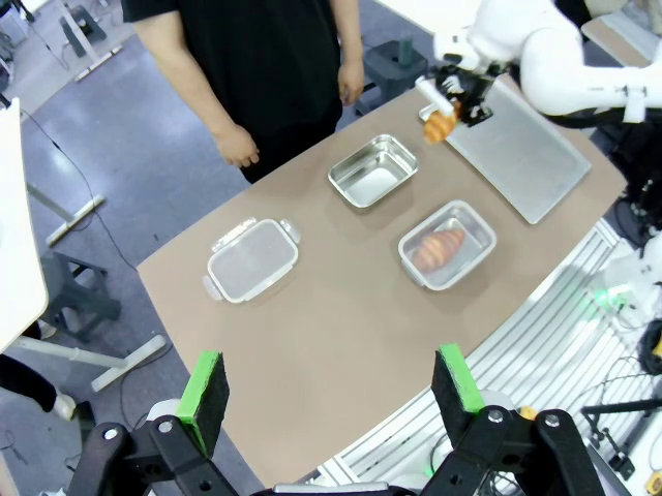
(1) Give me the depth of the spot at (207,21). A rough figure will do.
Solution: About 0.6 metres.
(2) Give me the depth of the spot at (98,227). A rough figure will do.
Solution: About 1.9 metres.
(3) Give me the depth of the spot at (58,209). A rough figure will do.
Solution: About 1.7 metres.
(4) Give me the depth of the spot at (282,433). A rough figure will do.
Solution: About 0.7 metres.
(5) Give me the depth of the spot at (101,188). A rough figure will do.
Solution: About 2.0 metres.
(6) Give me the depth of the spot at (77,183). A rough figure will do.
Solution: About 2.0 metres.
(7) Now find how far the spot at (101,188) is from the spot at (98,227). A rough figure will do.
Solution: About 0.3 metres.
